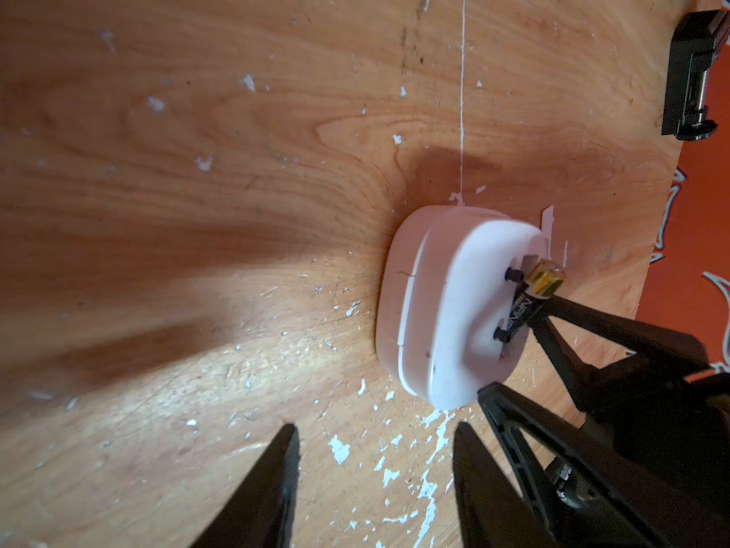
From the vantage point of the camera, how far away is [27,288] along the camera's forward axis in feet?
0.263

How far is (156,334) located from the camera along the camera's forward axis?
10.0cm

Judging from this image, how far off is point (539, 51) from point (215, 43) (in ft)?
0.618

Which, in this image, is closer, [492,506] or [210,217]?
[492,506]

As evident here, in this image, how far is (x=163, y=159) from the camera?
0.089 metres

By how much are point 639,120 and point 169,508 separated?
48.0cm

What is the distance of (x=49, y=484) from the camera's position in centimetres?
9.4

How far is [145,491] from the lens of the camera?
110mm

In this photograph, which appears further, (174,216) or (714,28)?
(714,28)

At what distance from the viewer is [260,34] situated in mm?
94

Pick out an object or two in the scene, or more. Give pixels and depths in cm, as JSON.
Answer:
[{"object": "alarm", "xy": [445, 304], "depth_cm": 12.9}, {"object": "battery", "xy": [525, 304], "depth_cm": 15.5}]

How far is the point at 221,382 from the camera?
11.6cm

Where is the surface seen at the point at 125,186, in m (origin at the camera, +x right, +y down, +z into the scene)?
(-0.065, -0.023, 0.086)

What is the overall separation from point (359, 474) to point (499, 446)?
18.6cm

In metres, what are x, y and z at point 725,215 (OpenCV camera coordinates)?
(0.602, -0.091, 0.485)

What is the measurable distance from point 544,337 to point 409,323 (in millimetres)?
109

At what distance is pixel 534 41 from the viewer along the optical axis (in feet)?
0.575

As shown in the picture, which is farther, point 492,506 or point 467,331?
point 467,331
